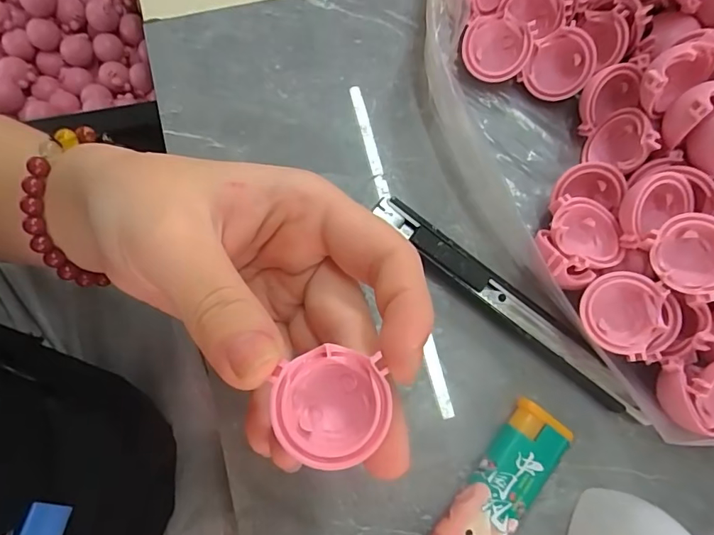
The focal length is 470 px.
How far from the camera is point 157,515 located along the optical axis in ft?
0.999

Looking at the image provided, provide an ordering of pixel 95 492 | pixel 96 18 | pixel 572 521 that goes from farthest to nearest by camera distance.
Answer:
pixel 96 18, pixel 95 492, pixel 572 521

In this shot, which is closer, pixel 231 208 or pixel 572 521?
pixel 231 208

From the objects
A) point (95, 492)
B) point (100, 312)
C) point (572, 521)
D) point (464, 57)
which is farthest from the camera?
point (100, 312)

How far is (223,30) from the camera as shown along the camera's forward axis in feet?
0.734

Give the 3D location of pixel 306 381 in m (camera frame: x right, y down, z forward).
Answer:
(-0.013, 0.030, 0.124)

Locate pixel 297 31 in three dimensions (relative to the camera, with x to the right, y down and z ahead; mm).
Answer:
(-28, -112, 225)

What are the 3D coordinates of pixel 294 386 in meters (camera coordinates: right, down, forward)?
(-0.016, 0.031, 0.122)

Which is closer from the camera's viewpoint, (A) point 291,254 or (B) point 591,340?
(A) point 291,254

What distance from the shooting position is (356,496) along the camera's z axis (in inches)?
7.07

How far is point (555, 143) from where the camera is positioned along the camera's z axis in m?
0.216

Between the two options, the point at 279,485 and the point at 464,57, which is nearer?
the point at 279,485

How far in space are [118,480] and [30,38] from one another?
42.9cm

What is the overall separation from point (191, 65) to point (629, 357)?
0.722 ft

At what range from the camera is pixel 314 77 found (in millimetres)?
218

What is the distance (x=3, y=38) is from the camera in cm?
46.2

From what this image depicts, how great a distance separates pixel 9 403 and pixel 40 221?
0.129 meters

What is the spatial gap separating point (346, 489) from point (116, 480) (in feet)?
0.602

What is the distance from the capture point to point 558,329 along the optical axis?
7.50 inches

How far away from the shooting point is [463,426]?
7.39 inches

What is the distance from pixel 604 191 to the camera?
0.648 ft

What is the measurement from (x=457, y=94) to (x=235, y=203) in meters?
0.107

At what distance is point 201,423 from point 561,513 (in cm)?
25.0
